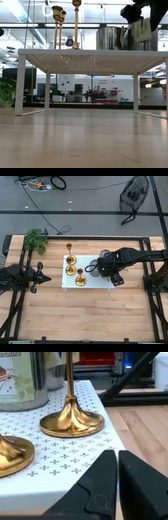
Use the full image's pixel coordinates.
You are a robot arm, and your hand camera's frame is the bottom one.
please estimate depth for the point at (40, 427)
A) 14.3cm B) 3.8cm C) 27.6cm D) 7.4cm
C) 27.6cm
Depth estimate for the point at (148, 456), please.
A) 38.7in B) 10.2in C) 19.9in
C) 19.9in
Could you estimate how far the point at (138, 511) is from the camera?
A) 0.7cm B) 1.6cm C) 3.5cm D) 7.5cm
D) 7.5cm
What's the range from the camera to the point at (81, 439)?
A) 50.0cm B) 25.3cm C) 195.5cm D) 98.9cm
B) 25.3cm
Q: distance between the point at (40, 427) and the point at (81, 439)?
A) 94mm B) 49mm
B) 49mm
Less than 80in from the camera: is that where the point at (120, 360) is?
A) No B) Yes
A) No
